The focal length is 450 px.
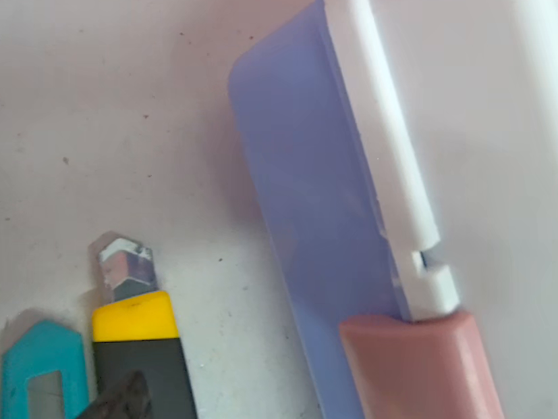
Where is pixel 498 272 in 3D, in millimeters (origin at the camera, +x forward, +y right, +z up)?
(117, 59, -16)

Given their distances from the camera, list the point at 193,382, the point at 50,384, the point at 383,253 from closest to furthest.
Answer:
1. the point at 383,253
2. the point at 50,384
3. the point at 193,382

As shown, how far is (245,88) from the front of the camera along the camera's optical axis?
0.525 feet

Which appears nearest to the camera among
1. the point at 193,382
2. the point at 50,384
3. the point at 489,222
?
the point at 489,222

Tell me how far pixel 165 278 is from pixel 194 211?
2.9cm

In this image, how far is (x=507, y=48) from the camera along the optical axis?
98 mm

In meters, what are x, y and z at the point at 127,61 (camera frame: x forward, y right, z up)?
(0.218, -0.067, 0.065)

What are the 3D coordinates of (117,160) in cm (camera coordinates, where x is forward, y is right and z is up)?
(21.1, -6.7, 2.2)

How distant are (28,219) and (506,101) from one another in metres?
0.18

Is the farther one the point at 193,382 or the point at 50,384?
the point at 193,382

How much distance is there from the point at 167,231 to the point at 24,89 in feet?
0.26

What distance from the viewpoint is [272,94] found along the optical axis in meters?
0.15

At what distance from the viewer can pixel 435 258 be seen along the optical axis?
0.416 feet

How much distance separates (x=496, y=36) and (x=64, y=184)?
17.4cm

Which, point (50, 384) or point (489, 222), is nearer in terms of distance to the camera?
point (489, 222)

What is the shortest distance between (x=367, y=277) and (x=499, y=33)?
79mm

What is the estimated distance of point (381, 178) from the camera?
5.01 inches

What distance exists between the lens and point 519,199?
0.353ft

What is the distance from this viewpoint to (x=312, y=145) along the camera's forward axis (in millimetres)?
145

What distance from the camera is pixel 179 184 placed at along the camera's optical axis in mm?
221

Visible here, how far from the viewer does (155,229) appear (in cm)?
21.5

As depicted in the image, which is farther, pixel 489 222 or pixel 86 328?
pixel 86 328

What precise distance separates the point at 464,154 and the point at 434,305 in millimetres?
41
